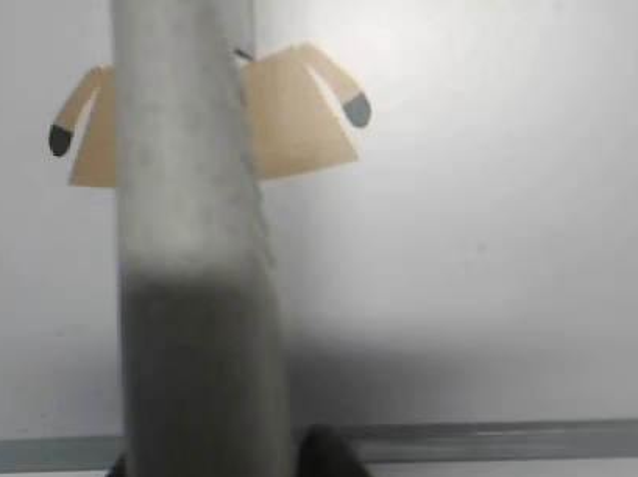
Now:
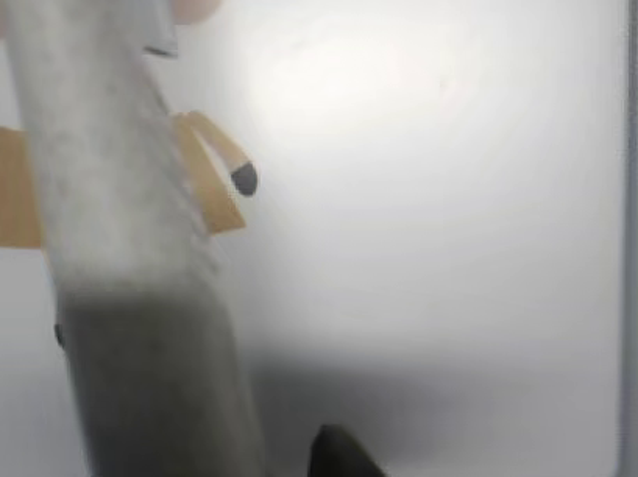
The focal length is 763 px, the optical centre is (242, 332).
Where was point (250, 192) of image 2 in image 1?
[362, 124]
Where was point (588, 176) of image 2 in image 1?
out of view
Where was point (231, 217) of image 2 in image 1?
[343, 150]
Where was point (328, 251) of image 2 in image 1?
[442, 182]
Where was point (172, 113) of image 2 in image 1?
[283, 46]
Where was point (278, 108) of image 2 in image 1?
[392, 37]
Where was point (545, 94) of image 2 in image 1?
out of view
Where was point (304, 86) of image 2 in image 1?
[420, 13]
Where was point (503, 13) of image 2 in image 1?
out of view
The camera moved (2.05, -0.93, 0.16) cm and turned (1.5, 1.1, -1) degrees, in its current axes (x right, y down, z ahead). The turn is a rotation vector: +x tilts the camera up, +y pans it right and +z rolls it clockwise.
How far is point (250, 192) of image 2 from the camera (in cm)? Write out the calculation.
Match in image 1: (362, 124)
Lens distortion: small
With the camera's turn undone = (362, 124) rotated by (-1.5, -1.1, 1) degrees = (350, 148)
Parallax in x = 350 - 250 = 100 px
Pixels from centre = 350 - 242 = 108 px
Depth = (focal length * move right - pixels from centre * move ahead) / parallax = (763 * 2.05 - 108 * 0.16) / 100 = (1564.15 - 17.28) / 100 = 1546.87 / 100 = 15.5 cm
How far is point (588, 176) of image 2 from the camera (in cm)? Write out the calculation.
Match in image 1: out of view, so can't triangulate
Depth by eye: about 14.4 cm
